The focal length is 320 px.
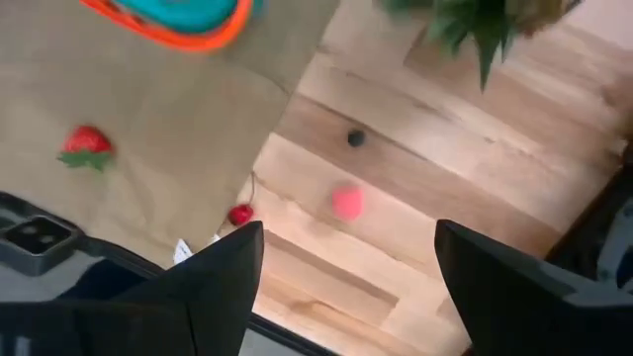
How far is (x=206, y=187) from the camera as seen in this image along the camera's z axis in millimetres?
303

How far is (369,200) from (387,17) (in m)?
0.153

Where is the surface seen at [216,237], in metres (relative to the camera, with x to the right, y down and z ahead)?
(-0.105, 0.058, 0.315)

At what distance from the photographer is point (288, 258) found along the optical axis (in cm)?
31.6

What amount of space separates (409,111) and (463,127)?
0.048 metres

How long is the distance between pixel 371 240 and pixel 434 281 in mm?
75

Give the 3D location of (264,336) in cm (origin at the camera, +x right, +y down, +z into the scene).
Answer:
(-6.2, 16.7, 33.7)

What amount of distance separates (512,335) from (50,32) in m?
0.380

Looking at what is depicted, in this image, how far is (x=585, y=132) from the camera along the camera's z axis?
0.264m

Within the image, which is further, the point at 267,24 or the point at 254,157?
the point at 254,157

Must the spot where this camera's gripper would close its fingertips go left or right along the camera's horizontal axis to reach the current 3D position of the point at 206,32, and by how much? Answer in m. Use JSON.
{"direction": "left", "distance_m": 0.077}

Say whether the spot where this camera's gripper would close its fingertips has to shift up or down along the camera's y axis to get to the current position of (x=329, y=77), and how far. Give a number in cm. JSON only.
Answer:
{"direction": "up", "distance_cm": 10.2}

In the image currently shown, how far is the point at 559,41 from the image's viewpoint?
0.809ft

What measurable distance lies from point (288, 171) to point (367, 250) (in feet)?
0.352

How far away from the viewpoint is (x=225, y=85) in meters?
0.276

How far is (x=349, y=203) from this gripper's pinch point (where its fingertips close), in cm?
18.8

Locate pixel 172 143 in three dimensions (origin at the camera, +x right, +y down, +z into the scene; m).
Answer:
(-0.138, -0.032, 0.294)

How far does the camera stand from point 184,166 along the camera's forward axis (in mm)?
299

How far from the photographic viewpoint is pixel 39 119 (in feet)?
0.978

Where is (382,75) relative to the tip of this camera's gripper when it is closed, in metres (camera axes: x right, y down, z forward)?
(0.038, -0.103, 0.153)

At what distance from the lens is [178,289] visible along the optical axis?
0.203 ft

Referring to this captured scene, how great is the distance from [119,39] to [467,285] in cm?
32.0

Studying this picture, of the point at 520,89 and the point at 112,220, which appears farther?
the point at 112,220

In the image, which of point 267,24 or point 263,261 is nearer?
point 267,24

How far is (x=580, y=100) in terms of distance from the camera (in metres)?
0.257
